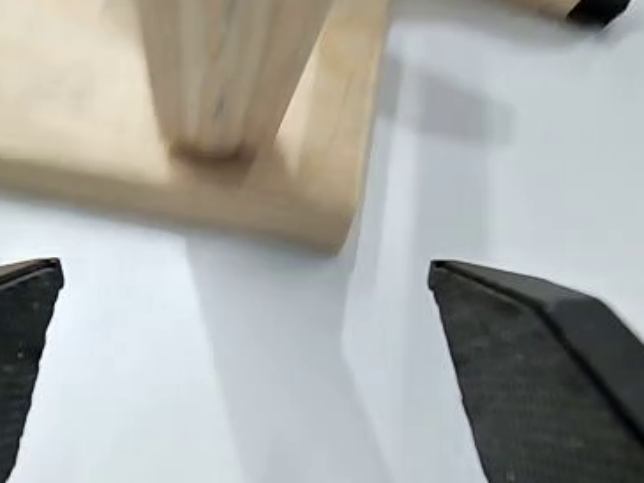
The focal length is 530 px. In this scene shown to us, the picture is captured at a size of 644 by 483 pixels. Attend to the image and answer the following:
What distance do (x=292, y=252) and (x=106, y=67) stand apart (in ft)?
0.303

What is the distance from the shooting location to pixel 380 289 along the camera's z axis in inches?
7.03

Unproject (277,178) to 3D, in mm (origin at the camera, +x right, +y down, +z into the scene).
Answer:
(-14, -20, 170)

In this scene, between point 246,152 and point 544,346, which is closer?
point 544,346

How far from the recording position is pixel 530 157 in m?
0.212

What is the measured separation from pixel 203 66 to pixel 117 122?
2.24 inches

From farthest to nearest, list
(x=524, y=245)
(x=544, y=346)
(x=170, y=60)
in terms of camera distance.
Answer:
(x=524, y=245) > (x=170, y=60) > (x=544, y=346)

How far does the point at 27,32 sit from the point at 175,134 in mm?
78

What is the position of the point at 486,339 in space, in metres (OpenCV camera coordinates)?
(0.024, 0.015, 0.085)

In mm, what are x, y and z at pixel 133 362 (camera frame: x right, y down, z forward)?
(-57, 37, 154)

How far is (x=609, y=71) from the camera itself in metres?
0.238

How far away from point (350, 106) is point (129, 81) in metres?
0.077

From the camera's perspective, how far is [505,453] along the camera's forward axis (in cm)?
8.0

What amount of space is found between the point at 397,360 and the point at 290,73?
91 millimetres

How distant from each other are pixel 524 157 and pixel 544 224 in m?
0.028

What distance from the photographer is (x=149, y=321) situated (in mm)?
160

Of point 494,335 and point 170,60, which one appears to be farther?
point 170,60

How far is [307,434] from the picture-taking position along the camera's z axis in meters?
0.155

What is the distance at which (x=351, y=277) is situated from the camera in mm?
178

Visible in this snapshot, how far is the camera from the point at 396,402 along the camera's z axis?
0.535ft

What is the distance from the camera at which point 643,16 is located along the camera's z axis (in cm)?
25.6

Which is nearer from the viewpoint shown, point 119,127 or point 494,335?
point 494,335

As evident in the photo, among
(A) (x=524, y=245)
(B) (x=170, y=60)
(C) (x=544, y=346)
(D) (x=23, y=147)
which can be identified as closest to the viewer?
(C) (x=544, y=346)
